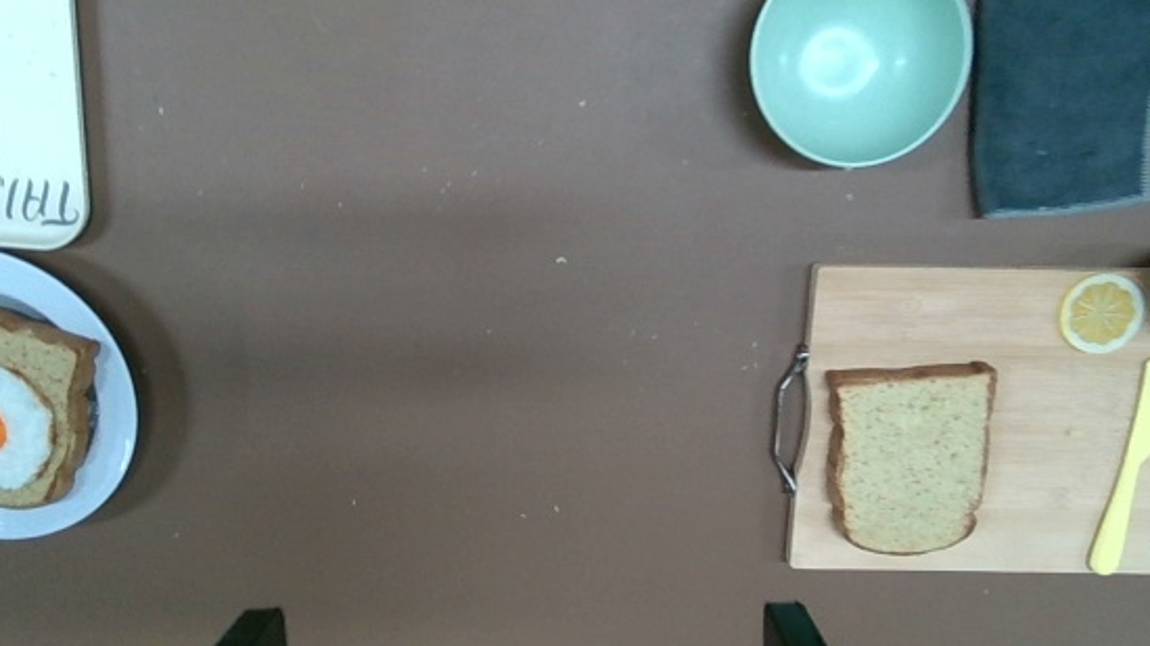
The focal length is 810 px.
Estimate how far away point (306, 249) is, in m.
0.57
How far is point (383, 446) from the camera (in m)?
0.61
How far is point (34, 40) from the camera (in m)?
0.54
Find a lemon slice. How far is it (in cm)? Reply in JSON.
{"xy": [1105, 308], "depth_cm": 56.3}
